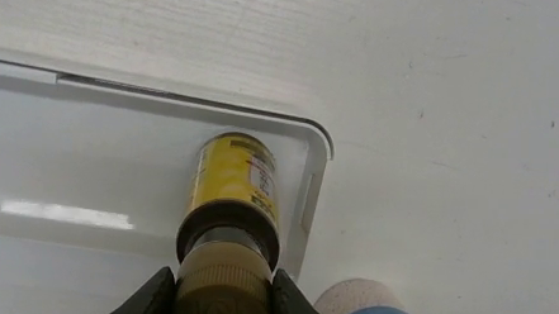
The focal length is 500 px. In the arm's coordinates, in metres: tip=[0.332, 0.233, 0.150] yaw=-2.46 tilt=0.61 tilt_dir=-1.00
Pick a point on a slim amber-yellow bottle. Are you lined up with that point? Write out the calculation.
Slim amber-yellow bottle: at (235, 179)
Going straight down, the gripper lands at: (224, 281)
Offset right in the image ≈ 0.006 m
Offset up in the image ≈ 0.021 m
Image right, in the arm's axes = (cos(yaw), sin(yaw)) = (cos(-2.46), sin(-2.46)) = (-0.777, -0.630)
Image up, in the arm's axes = (-sin(yaw), cos(yaw)) = (0.630, -0.777)
Move = offset right · image right + offset up · image up = 0.006 · (-0.777, -0.630) + 0.021 · (0.630, -0.777) = (0.009, -0.020) m
Target = tip + move = (0.332, 0.233) + (0.009, -0.020) = (0.341, 0.213) m
Length of the move = √(0.009² + (-0.020)²) = 0.022 m
Lined up (within 0.02 m)? 0.022 ≥ 0.02, so no
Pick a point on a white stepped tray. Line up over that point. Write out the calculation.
White stepped tray: at (29, 143)
Going straight down, the gripper lands at: (224, 281)
Offset right in the image ≈ -0.097 m
Offset up in the image ≈ 0.027 m
Image right, in the arm's axes = (cos(yaw), sin(yaw)) = (cos(-2.46), sin(-2.46)) = (-0.777, -0.630)
Image up, in the arm's axes = (-sin(yaw), cos(yaw)) = (0.630, -0.777)
Move = offset right · image right + offset up · image up = -0.097 · (-0.777, -0.630) + 0.027 · (0.630, -0.777) = (0.092, 0.040) m
Target = tip + move = (0.332, 0.233) + (0.092, 0.040) = (0.424, 0.273) m
Length of the move = √(0.092² + 0.040²) = 0.100 m
Lined up already (within 0.02 m)? 0.100 ≥ 0.02, so no
